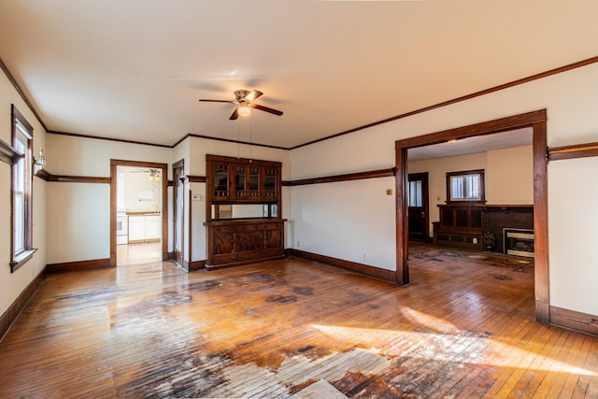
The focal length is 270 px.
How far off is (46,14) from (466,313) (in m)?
5.10

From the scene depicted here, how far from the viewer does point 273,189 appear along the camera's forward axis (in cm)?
698

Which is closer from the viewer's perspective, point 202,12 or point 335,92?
point 202,12

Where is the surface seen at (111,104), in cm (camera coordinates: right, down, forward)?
(-272, -139, 400)

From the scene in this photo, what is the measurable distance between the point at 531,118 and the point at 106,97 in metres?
5.40

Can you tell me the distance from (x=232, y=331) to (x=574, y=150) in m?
4.10

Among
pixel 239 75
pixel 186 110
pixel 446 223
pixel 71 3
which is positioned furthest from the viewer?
pixel 446 223

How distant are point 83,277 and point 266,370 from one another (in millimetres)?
4676

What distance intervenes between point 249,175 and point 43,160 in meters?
3.61

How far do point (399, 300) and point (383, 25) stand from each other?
3341 millimetres

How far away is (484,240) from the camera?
757 cm

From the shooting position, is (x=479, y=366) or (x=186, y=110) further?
(x=186, y=110)

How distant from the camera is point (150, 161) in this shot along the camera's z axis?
21.4 ft

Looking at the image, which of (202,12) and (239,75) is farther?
(239,75)

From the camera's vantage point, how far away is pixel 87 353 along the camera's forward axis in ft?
8.30

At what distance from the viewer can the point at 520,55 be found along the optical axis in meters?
2.77

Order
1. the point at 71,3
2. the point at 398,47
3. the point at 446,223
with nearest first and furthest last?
the point at 71,3, the point at 398,47, the point at 446,223

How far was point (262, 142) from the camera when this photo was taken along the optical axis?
656 cm

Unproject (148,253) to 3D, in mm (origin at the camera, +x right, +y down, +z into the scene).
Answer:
(-4139, 1487, 7543)

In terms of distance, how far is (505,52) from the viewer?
107 inches

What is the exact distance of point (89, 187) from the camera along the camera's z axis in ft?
19.0

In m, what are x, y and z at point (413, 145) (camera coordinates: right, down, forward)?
(1.86, -0.88, 4.46)

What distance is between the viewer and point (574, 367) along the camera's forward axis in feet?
7.47
